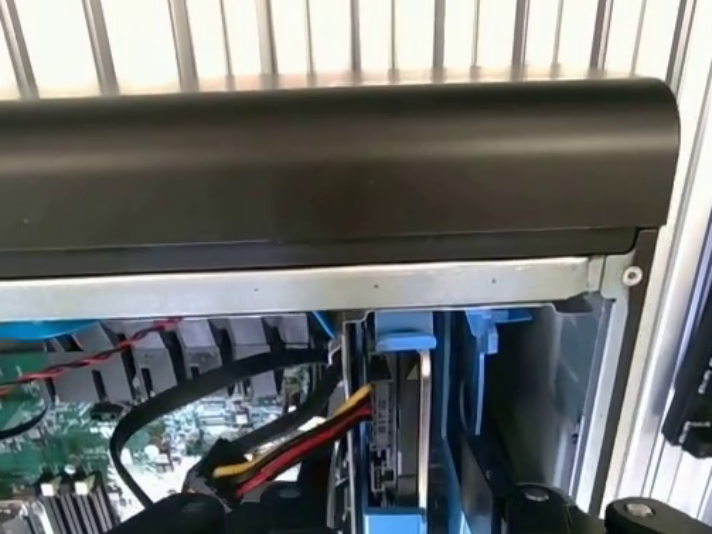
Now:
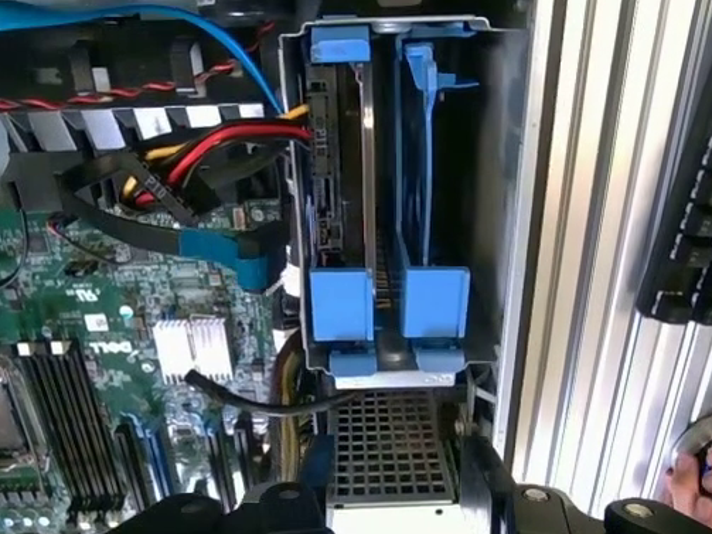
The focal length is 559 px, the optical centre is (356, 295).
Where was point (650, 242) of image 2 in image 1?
[676, 370]
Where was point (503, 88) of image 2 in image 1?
[555, 324]
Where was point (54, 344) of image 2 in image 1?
[78, 485]
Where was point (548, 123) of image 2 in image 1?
[616, 413]
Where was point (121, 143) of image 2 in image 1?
[160, 344]
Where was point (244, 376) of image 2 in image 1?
hidden
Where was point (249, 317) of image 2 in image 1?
hidden
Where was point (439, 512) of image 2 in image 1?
out of view
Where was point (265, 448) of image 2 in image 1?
out of view
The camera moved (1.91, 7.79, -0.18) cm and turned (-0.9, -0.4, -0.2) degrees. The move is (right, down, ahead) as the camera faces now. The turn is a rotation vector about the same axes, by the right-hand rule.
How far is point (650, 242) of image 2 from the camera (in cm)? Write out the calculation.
In image 1: (676, 370)
Lens distortion: small
With the camera's turn undone = (676, 370) rotated by (0.9, 0.4, 0.2) degrees = (680, 362)
Disparity in y = 362 - 242 = 120 px
Pixels from centre = 362 - 295 = 67 px
Depth = (focal length × move down - pixels from centre × move ahead) / disparity = (559 × 7.79 - 67 × (-0.18)) / 120 = (4354.61 - (-12.06)) / 120 = 4366.67 / 120 = 36.4 cm
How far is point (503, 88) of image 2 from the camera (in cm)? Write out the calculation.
In image 1: (555, 324)
Lens distortion: small
With the camera's turn undone = (555, 324) rotated by (0.9, 0.4, 0.2) degrees = (559, 316)
Disparity in y = 316 - 88 = 228 px
Pixels from centre = 316 - 295 = 21 px
Depth = (focal length × move down - pixels from centre × move ahead) / disparity = (559 × 7.79 - 21 × (-0.18)) / 228 = (4354.61 - (-3.78)) / 228 = 4358.39 / 228 = 19.1 cm
